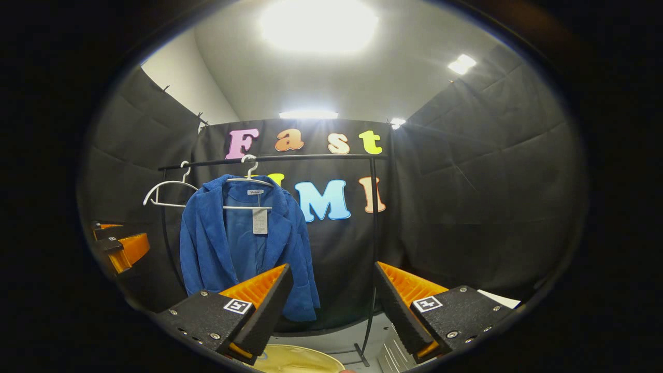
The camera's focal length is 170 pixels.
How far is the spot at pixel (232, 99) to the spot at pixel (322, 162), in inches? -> 90.5 inches.
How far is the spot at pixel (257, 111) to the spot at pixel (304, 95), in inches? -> 36.5 inches.
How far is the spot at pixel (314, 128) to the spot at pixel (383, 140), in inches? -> 24.1 inches.
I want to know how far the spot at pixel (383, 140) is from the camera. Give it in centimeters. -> 135.4 centimeters.
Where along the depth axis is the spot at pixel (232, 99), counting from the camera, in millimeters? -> 1966 millimeters.
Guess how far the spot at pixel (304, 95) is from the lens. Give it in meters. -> 2.238 meters.
